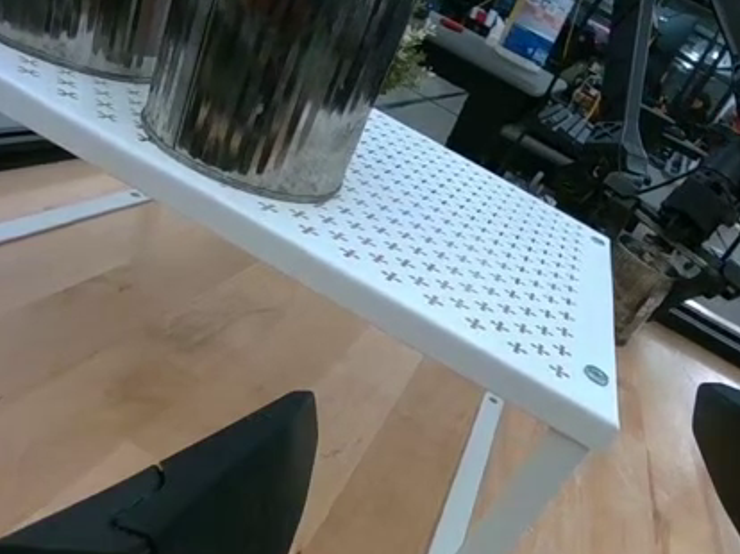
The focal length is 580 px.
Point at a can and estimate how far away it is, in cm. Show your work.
Pixel: (283, 43)
Opposite edges: (169, 34), (373, 98)
Size in pixels = √((373 − 169)² + (98 − 34)²) = 214 px
Physical size ≈ 6.9 cm
Depth = focal length × physical size ÷ size in pixels = 580 × 6.9 ÷ 214 = 18.7 cm
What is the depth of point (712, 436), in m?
0.101
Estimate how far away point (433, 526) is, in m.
0.302
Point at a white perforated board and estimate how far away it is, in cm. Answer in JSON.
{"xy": [472, 272], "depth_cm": 23.1}
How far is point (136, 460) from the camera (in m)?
0.258
